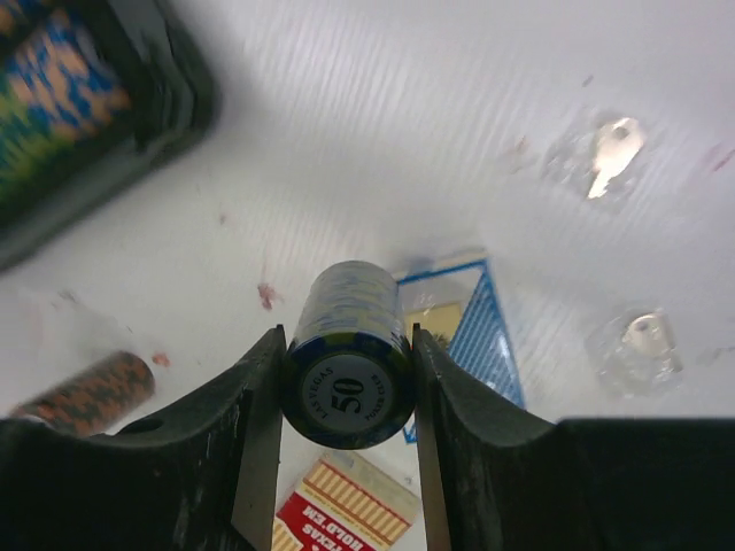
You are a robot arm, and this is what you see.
- closest between pixel 273,203 and pixel 164,44: Pixel 164,44
- farther from viewpoint pixel 620,165 vs pixel 162,427: Pixel 620,165
- pixel 304,171 camera depth: 9.3 inches
